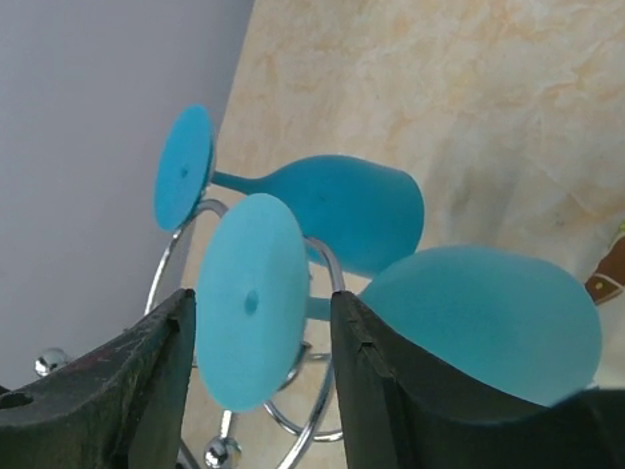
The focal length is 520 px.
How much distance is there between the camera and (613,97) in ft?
1.15

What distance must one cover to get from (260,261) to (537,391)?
134mm

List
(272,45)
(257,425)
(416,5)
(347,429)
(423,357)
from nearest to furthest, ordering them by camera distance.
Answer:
(423,357)
(347,429)
(416,5)
(257,425)
(272,45)

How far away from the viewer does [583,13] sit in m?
0.38

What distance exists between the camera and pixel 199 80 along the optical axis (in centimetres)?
81.1

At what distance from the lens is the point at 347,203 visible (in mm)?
333

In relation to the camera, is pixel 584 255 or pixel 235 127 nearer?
pixel 584 255

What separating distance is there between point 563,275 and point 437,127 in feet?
0.79

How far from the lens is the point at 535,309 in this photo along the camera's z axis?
8.80 inches

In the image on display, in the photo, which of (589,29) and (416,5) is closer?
(589,29)

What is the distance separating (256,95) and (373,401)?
0.68m

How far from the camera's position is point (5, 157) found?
2.254ft

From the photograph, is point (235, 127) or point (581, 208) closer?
point (581, 208)

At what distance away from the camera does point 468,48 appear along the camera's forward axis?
44.8 cm

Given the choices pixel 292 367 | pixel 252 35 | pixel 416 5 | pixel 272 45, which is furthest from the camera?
pixel 252 35

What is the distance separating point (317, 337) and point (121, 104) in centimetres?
46.6

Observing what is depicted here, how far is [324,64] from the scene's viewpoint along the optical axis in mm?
605

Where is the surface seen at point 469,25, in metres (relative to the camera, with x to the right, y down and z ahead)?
(0.134, -0.179, 0.450)

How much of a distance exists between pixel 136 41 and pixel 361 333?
75.4cm

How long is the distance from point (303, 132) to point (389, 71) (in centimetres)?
14.0

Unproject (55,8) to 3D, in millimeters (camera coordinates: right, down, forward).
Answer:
(-347, -305, 671)

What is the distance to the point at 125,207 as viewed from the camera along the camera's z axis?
0.80 metres

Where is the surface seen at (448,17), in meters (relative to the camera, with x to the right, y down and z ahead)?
(0.121, -0.194, 0.470)
